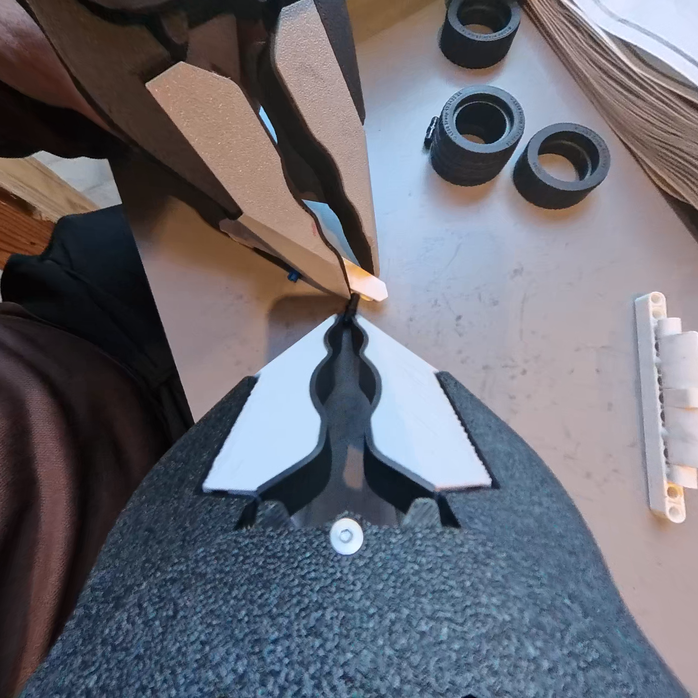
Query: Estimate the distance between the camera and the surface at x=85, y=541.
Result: Approximately 6.2 in
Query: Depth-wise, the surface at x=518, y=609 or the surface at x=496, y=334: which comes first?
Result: The surface at x=518, y=609
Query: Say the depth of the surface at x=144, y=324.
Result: Approximately 10.4 in
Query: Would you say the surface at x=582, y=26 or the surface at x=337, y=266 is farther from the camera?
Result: The surface at x=582, y=26
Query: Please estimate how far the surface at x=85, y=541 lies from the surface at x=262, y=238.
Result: Approximately 7.4 in
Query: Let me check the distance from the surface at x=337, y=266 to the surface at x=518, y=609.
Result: Approximately 4.7 in
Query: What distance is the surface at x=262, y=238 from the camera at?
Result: Approximately 4.5 in
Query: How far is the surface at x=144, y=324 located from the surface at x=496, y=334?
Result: Approximately 11.2 in
